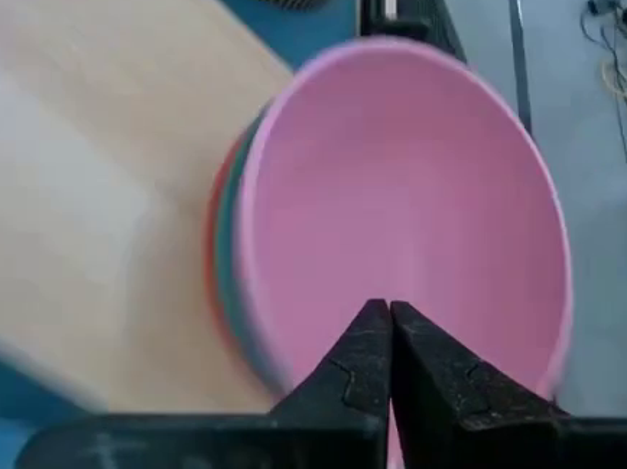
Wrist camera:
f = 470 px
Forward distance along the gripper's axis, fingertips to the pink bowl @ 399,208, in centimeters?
About 10.7 centimeters along the axis.
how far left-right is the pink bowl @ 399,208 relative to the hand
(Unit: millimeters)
15 millimeters to the right, approximately.
